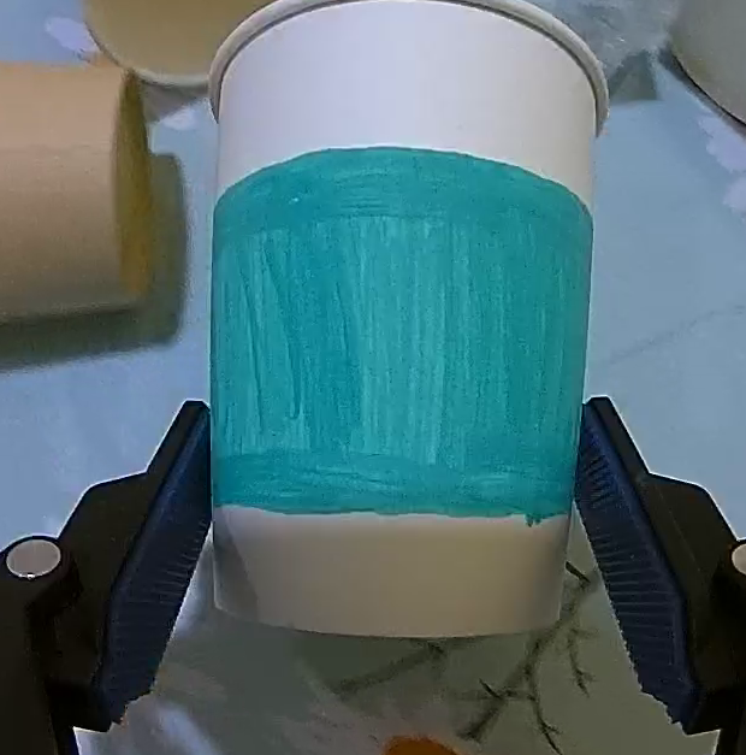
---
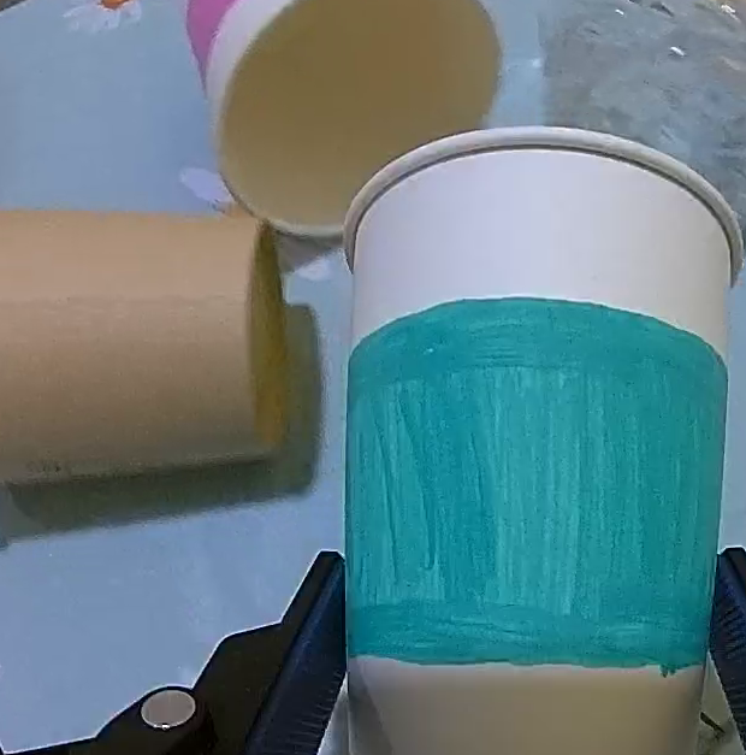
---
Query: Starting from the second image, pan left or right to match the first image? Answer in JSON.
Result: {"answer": "right"}
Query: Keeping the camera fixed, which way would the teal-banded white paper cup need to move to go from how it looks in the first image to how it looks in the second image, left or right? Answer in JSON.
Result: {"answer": "right"}
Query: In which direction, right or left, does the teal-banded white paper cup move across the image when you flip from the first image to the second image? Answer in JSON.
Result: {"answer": "right"}
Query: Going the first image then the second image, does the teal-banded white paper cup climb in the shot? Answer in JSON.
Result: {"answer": "no"}
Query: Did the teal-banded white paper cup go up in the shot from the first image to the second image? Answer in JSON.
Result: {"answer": "no"}
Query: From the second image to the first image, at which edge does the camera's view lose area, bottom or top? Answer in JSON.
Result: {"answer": "top"}
